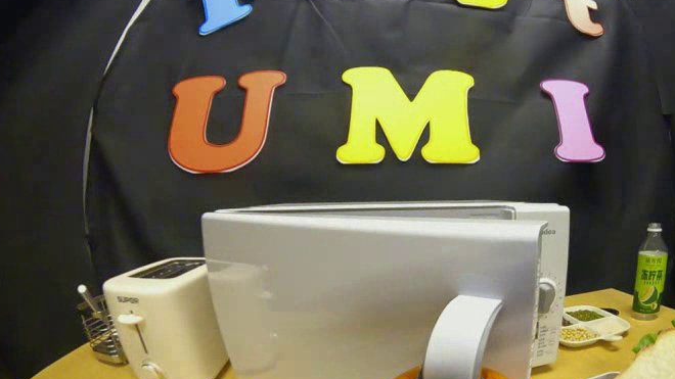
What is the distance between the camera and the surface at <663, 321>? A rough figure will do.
12in
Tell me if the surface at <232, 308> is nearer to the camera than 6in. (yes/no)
No
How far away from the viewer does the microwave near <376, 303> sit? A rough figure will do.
6in
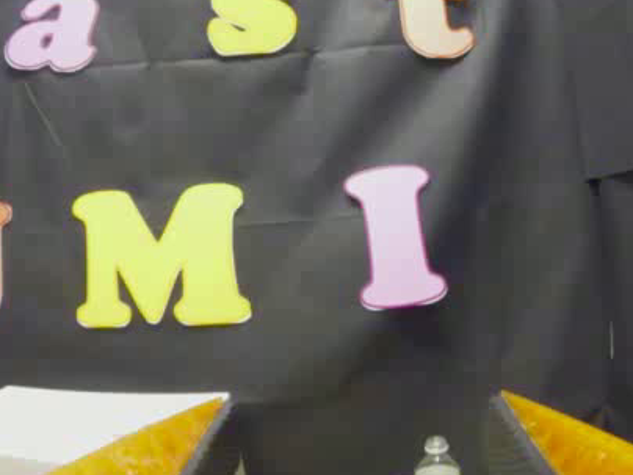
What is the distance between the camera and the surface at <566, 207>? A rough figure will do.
37in
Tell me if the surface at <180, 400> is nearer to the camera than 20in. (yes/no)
No
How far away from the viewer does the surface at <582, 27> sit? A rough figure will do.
35in
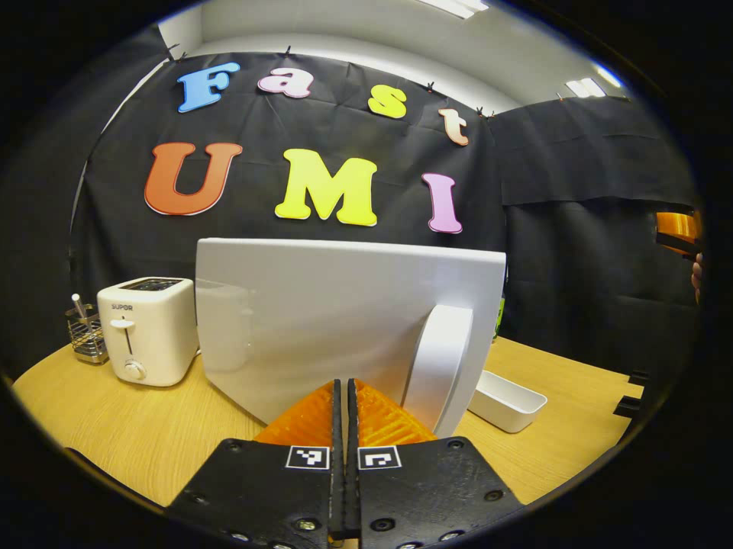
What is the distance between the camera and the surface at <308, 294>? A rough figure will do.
7in
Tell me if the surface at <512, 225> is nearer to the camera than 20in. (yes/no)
No
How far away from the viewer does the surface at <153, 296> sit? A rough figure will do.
9in
